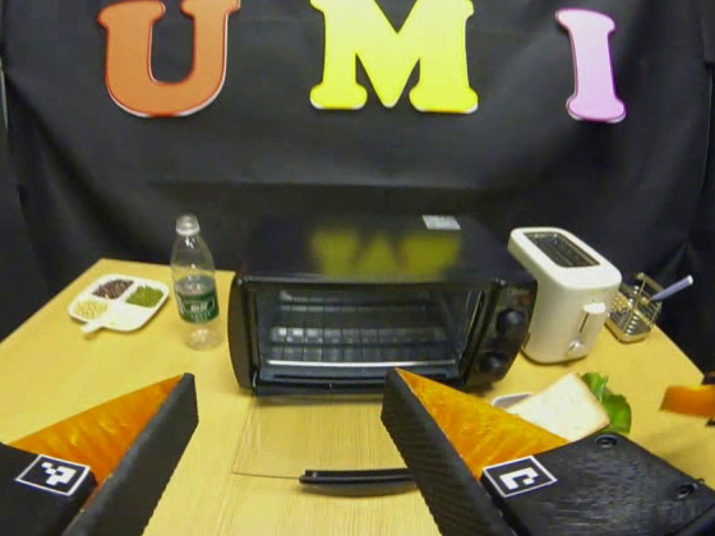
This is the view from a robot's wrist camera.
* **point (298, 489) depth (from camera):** 35.8 centimetres
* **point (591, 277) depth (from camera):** 47.5 centimetres
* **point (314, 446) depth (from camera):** 41.3 centimetres
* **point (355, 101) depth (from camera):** 71.6 centimetres
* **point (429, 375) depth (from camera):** 47.6 centimetres
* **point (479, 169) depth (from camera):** 77.0 centimetres
